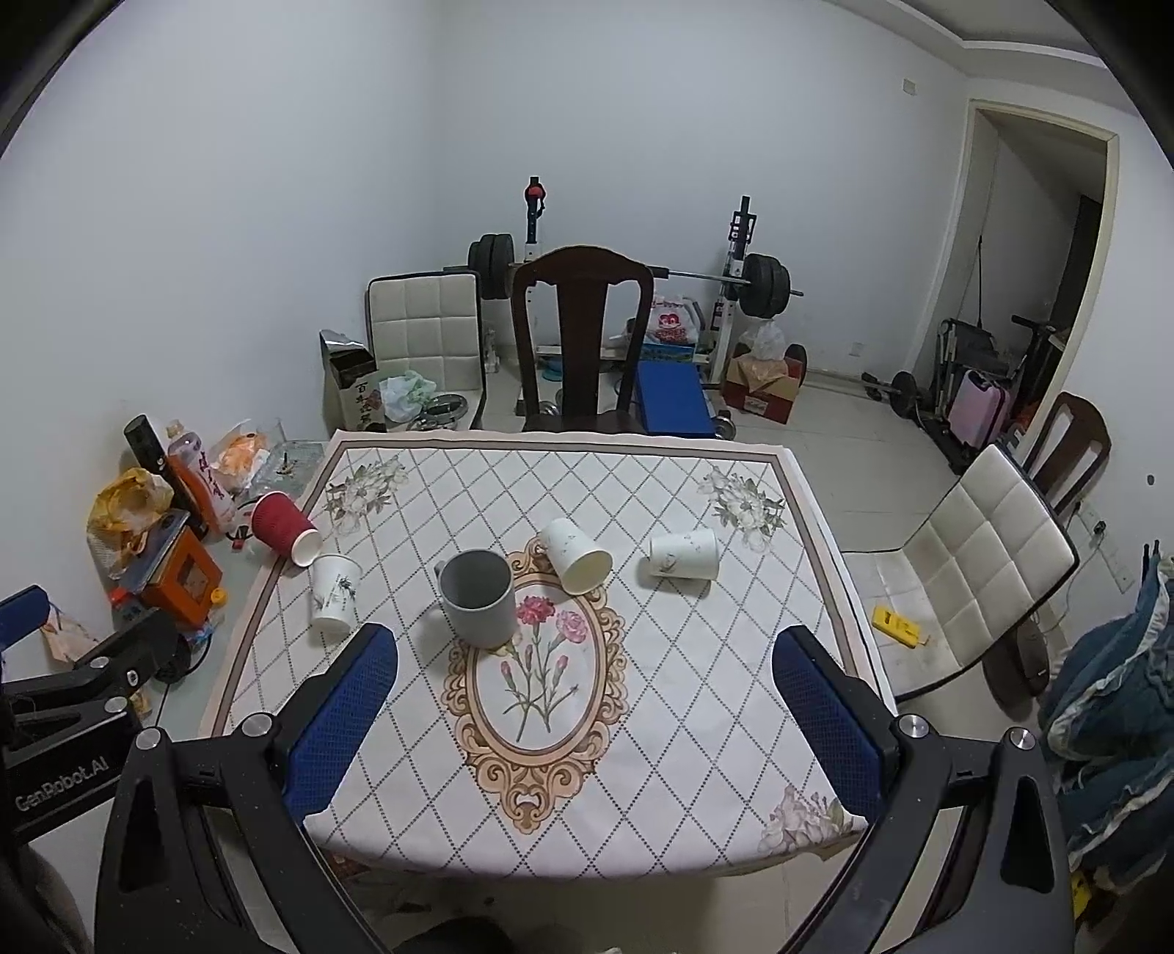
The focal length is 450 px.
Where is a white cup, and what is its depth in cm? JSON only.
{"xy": [580, 561], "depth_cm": 55.8}
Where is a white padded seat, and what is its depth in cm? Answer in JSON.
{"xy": [422, 319], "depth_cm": 139.3}
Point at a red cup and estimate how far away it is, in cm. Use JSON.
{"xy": [279, 525], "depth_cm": 56.2}
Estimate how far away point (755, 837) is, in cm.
36.0
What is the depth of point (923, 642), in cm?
83.6
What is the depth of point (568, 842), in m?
0.364
